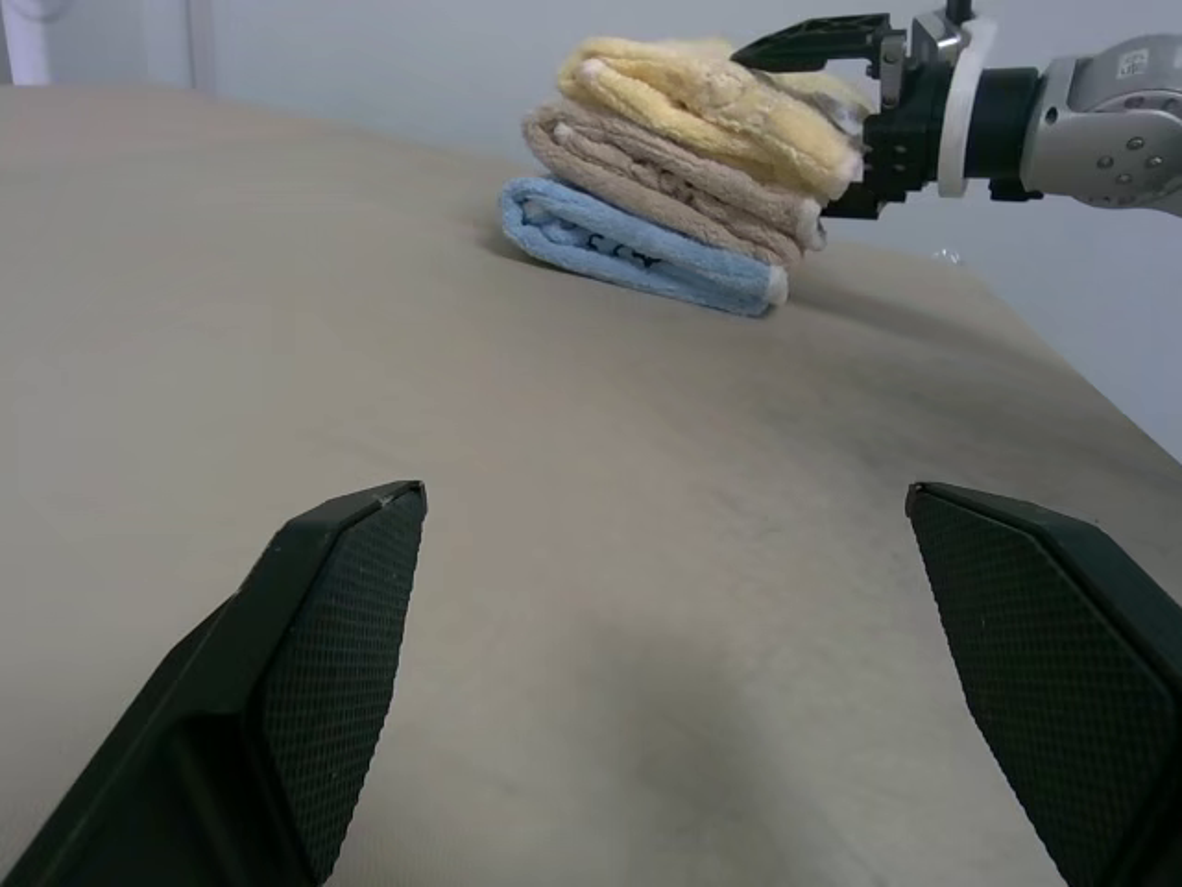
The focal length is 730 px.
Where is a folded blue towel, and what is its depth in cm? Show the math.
Location: (628, 243)
Endpoints: (500, 201), (771, 306)
Span in the image = √((771 − 500)² + (306 − 201)²) = 291 px
Actual span ≈ 14.4 cm
Depth = focal length × actual span / span in the image = 730 × 14.4 / 291 = 36.1 cm
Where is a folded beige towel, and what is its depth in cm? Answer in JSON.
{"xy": [649, 178], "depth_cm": 34.2}
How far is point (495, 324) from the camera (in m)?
0.282
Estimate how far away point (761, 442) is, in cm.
23.5
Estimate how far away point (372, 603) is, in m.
0.082
